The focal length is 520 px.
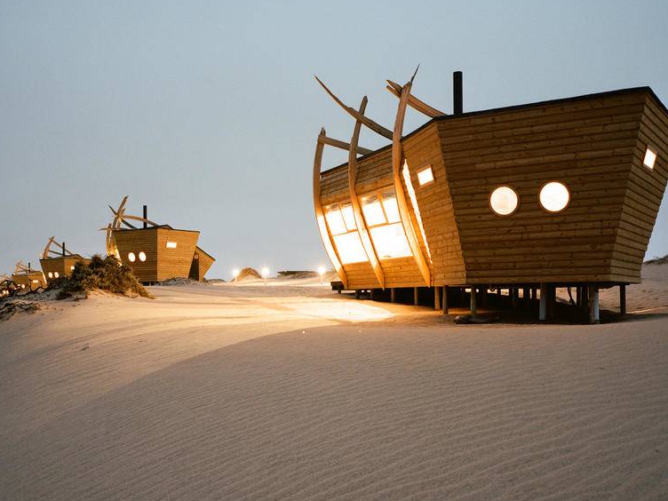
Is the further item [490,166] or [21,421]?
[490,166]

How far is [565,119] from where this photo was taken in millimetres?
11952

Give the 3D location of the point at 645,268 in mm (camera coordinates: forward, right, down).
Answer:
(42694, 25011, 1539)

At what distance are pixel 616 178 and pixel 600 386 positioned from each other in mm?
8203

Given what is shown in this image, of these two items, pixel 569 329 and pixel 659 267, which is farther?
pixel 659 267

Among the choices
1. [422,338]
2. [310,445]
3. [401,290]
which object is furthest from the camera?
[401,290]

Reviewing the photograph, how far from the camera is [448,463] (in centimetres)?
378

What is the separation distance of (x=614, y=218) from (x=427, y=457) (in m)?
10.1

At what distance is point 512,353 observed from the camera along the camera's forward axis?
6.80m

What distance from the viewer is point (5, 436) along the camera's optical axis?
5937 mm

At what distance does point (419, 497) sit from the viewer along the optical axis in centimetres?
335

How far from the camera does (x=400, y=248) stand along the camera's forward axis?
57.6ft

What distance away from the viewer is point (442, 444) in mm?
4094

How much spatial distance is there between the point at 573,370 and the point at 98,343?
7758 millimetres

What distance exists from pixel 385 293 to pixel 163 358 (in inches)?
567

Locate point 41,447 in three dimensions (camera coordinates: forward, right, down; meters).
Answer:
(5.38, -3.17, 2.13)

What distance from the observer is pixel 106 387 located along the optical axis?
6873 millimetres

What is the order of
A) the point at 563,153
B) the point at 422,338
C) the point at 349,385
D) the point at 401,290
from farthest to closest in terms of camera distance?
1. the point at 401,290
2. the point at 563,153
3. the point at 422,338
4. the point at 349,385

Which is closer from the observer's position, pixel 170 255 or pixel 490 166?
pixel 490 166

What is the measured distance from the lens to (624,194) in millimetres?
11774

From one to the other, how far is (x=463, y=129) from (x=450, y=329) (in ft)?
16.2

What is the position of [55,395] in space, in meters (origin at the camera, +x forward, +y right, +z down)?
(6.94, -3.87, 2.02)

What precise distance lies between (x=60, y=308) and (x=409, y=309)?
1039 centimetres
